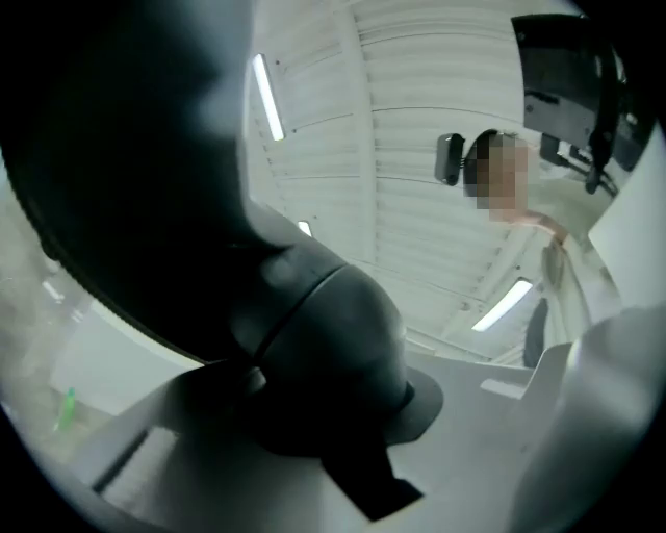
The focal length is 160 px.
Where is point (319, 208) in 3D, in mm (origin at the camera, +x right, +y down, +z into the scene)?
(-197, -899, 2409)

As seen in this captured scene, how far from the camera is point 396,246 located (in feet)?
6.91

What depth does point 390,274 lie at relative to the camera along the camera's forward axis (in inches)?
100.22

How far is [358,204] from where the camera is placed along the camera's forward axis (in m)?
1.97

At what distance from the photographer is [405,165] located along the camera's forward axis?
1.34 meters

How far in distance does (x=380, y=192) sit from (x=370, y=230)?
524 millimetres

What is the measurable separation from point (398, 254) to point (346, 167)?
1.38 meters

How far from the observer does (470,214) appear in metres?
1.26

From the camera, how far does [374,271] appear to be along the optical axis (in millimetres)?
2709

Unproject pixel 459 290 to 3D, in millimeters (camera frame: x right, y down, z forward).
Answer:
(1832, 372, 1897)

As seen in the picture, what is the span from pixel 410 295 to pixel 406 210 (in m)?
1.55

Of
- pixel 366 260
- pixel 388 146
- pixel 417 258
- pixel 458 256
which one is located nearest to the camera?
pixel 388 146

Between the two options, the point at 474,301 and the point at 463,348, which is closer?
the point at 474,301

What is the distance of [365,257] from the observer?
2.47 m

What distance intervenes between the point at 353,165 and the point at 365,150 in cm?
33.1

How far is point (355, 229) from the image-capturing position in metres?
2.29

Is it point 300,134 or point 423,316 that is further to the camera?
point 423,316
